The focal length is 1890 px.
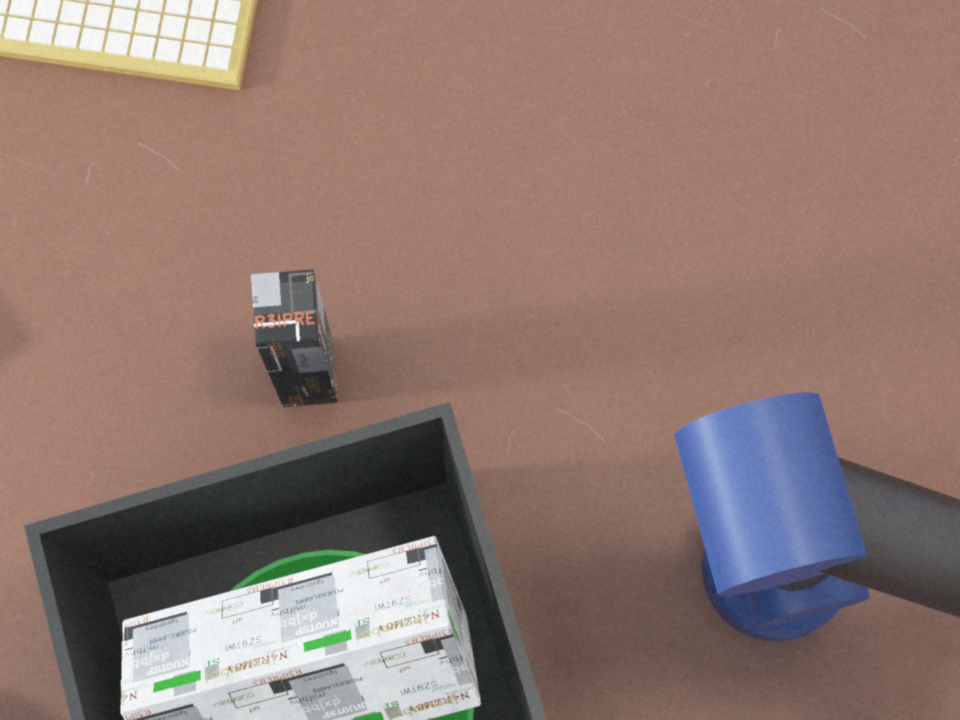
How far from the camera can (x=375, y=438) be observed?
1.13 meters

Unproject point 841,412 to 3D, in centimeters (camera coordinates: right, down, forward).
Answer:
(25.8, 3.8, 135.1)

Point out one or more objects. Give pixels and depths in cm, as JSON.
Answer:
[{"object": "box", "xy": [294, 337], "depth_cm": 117.7}]

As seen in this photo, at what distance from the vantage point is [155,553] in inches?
49.85

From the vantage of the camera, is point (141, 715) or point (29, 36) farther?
point (29, 36)

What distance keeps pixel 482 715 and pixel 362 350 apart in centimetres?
27.3

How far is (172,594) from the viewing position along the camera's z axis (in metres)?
1.31

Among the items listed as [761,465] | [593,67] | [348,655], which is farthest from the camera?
[593,67]

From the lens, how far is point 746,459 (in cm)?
91.7

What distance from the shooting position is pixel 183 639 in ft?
3.55

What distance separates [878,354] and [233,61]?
0.52 meters

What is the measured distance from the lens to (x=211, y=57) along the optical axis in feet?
4.58

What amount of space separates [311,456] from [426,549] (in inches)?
3.68

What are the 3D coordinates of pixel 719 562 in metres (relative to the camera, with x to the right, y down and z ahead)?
(0.117, 0.099, 0.927)

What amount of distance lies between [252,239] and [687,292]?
1.047 ft

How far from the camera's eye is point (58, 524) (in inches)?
43.58

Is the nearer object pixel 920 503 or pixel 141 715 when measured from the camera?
pixel 920 503

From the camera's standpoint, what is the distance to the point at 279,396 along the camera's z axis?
131.6 centimetres
